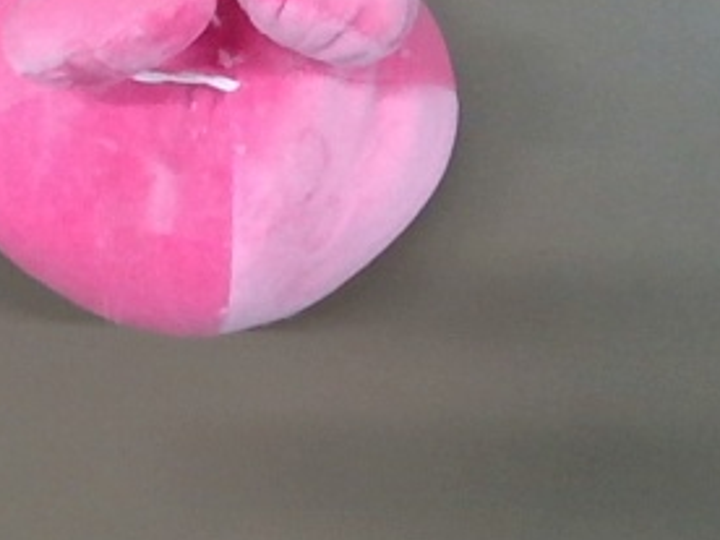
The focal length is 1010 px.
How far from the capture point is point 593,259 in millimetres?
476

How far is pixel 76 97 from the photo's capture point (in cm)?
30.2

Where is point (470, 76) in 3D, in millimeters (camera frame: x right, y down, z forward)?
(46, -83, 450)

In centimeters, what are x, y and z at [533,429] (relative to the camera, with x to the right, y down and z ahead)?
(7.8, 7.4, 48.8)

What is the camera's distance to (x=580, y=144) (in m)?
0.464

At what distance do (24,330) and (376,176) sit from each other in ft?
0.627

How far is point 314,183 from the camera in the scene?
323 millimetres

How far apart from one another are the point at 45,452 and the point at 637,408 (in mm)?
275

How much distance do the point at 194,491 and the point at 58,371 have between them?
85mm

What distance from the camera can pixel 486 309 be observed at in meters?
0.472

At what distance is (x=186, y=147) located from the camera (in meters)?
0.304

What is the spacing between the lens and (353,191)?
1.116 feet

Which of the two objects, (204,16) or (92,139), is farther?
(92,139)

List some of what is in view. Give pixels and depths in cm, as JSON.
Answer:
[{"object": "toy", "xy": [204, 116], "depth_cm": 29.9}]

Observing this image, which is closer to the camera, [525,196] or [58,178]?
[58,178]

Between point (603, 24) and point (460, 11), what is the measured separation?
6.2cm

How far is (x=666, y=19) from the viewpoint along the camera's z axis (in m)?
0.459

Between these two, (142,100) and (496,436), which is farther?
(496,436)
